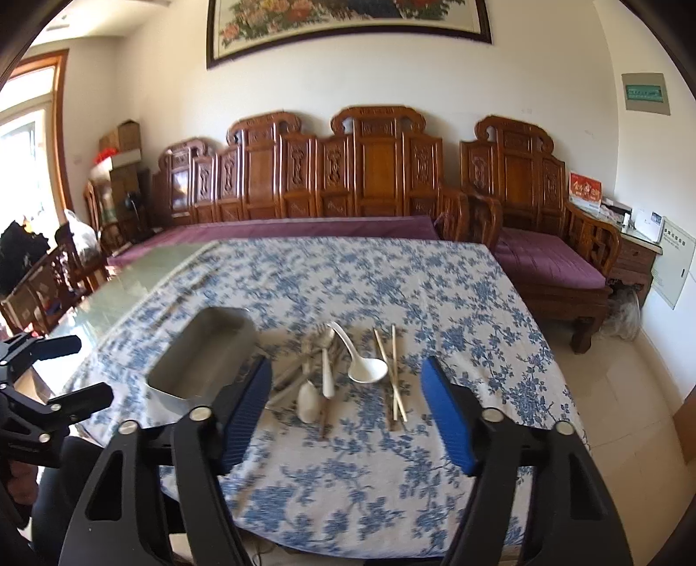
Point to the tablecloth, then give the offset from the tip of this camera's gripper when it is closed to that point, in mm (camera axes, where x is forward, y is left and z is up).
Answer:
[391,479], offset (120, -51, -175)

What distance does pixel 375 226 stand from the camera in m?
1.272

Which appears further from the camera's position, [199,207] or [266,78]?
[199,207]

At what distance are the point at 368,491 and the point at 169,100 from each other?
7.998ft

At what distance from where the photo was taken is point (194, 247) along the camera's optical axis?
3.005 ft

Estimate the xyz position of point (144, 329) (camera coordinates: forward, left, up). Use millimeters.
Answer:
(493, 471, -84)

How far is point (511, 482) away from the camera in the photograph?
0.047m

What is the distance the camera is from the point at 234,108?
133.5 centimetres

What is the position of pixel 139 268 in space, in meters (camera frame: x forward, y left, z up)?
(0.803, 0.793, 0.098)

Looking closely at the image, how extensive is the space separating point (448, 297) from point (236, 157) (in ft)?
5.147

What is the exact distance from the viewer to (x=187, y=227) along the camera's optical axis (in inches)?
62.68

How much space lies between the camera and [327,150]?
1.363 metres

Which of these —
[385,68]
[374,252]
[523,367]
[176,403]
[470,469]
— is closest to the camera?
[470,469]

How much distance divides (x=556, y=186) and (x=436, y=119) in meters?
0.813

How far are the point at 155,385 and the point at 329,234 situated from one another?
100.6 cm

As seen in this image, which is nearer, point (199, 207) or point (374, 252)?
point (374, 252)

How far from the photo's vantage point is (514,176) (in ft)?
3.892

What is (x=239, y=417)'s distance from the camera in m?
0.082

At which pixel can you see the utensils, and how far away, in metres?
(367,370), 0.390 metres
